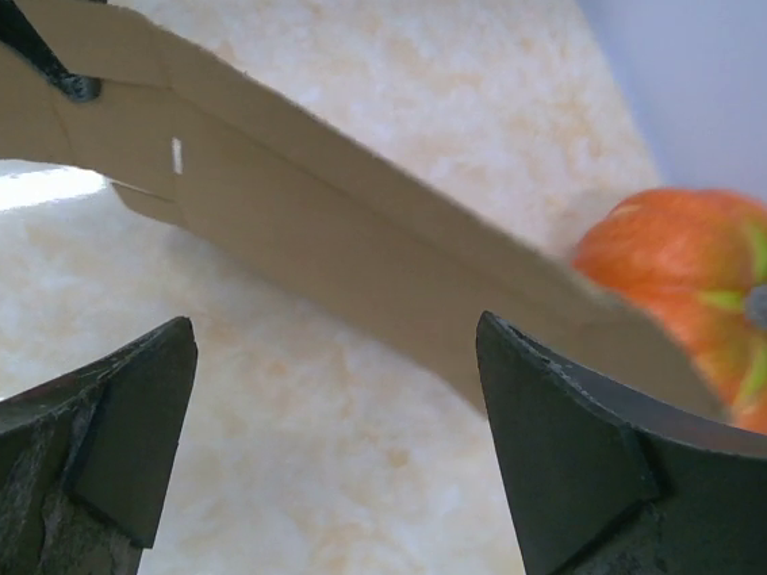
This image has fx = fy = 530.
> For this image, determine the depth of the pumpkin near x=691, y=255. Use millimetres.
391 mm.
> Relative to my fingertips, how far to the side is the pumpkin near x=691, y=255 (millimetres)?
259 mm right.
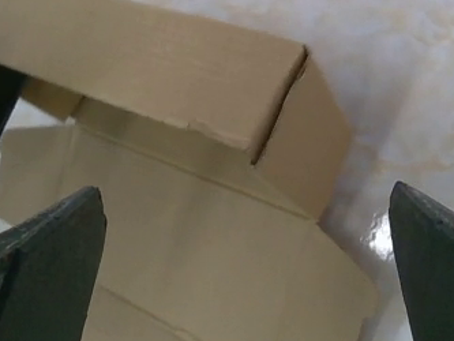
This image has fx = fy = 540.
> For this image, determine the depth of the box near x=205, y=126. Use millimetres.
203 mm.
> Relative to my fingertips, how far to the side is the box near x=205, y=126 (millimetres)?
18 mm left.
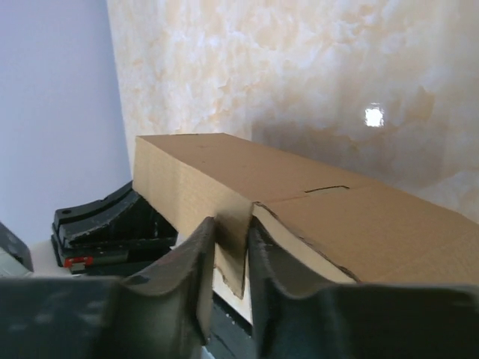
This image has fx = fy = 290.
> For this image, determine the depth of the box near x=355, y=228. Use millimetres.
125 mm.
> Relative to my fingertips, how far to the side is the box near x=355, y=228 (millimetres)?
53 mm right.
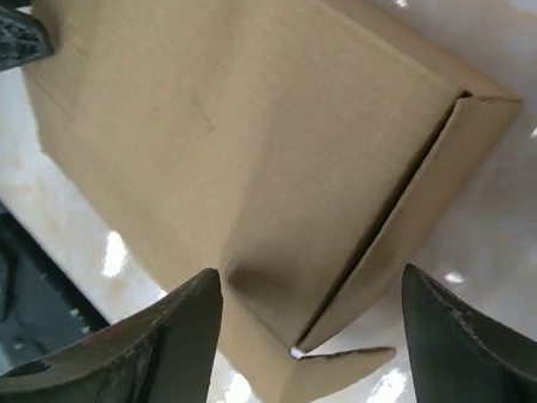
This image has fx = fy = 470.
> For this image, determine the depth of the box near x=267, y=132. Use millimetres.
137 mm.
> Relative to my fingertips, how far to the side is the box near x=267, y=132 (millimetres)?
13 mm left.
